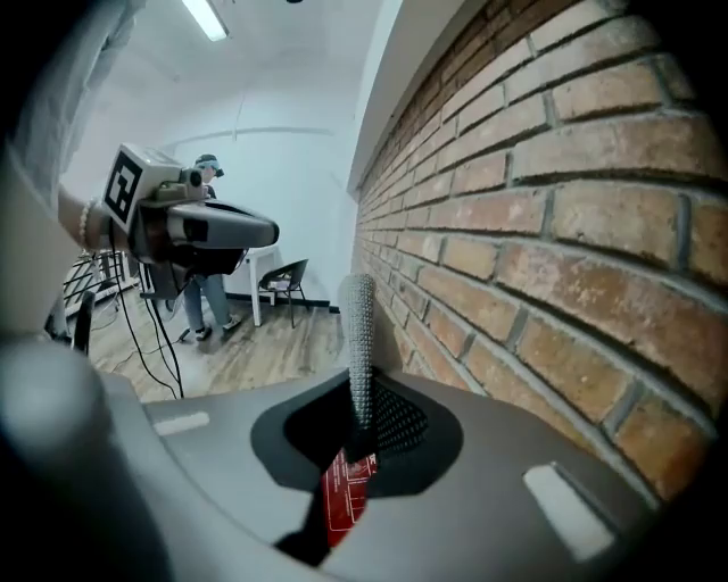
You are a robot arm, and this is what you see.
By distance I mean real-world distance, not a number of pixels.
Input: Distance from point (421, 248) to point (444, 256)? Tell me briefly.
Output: Taking depth into account, point (444, 256) and point (421, 248) are 8.9cm apart.
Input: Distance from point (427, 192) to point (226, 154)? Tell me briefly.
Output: Taking depth into account, point (226, 154) and point (427, 192) are 258.2cm apart.
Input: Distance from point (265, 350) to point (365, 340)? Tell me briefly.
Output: Taking depth into account, point (365, 340) and point (265, 350) are 154.4cm apart.
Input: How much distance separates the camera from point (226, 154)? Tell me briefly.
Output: Measured from the camera, point (226, 154) is 147.9cm away.
